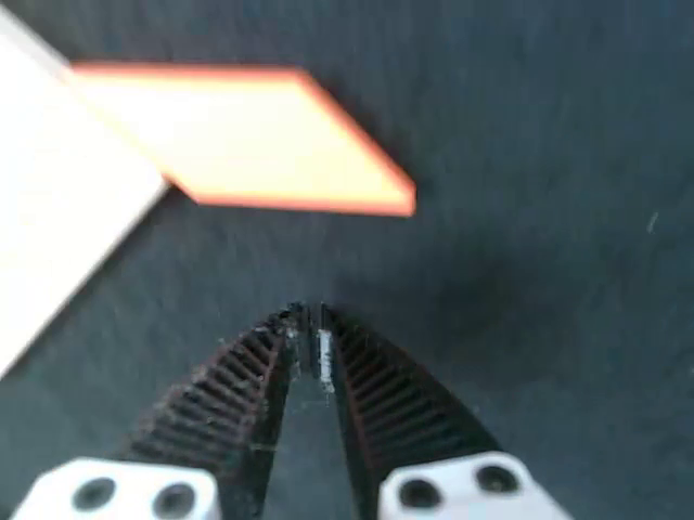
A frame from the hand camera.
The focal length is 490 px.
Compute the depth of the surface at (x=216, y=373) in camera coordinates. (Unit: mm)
102 millimeters
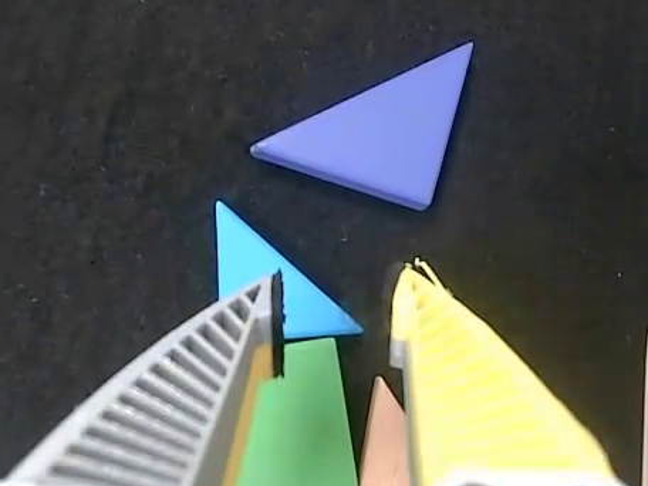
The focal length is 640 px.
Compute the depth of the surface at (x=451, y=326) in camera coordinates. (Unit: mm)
117 millimeters
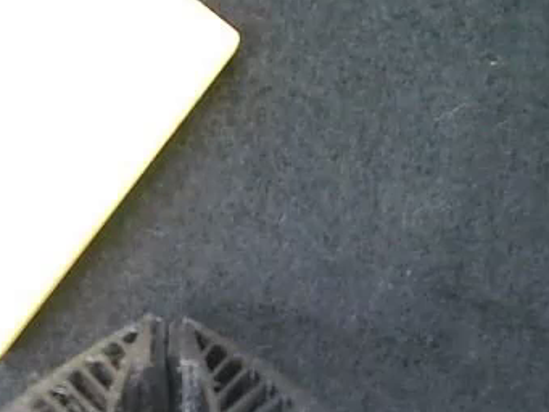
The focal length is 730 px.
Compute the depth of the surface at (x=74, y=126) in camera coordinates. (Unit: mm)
147 millimeters
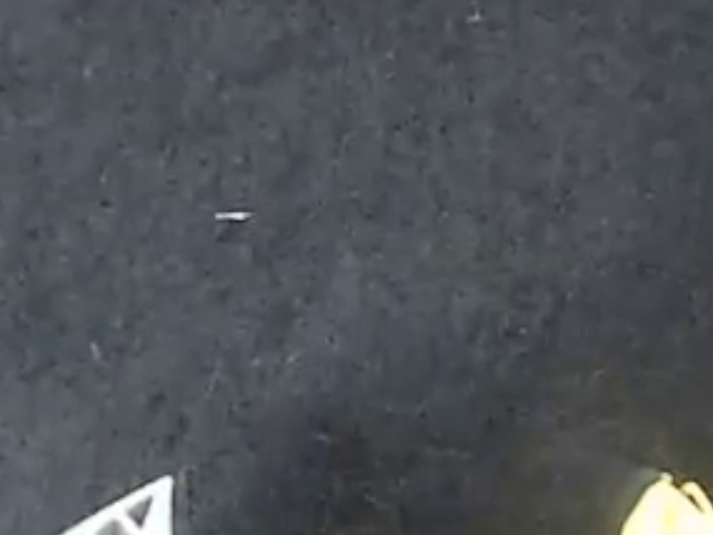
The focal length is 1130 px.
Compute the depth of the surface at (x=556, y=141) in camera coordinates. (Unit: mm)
153 millimeters
